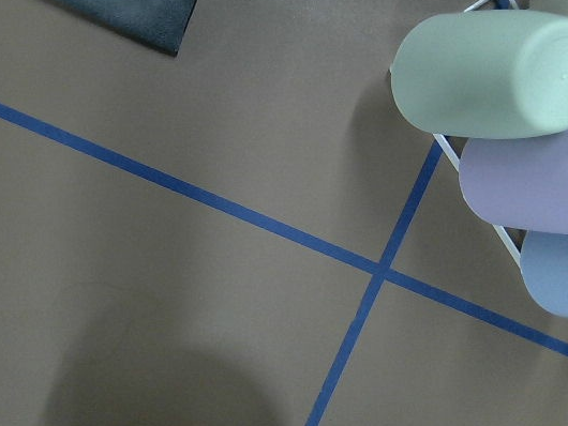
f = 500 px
Guess how far the point at (279, 126) is from the lens.

Somewhere near 381 mm.

what depth is the point at (215, 170) at

About 381 mm.

From this vantage point, how far off is the point at (347, 54)?

The point at (347, 54) sits about 379 mm away.

Could you estimate how far the point at (503, 30) is from the camera?

Depth: 246 mm.

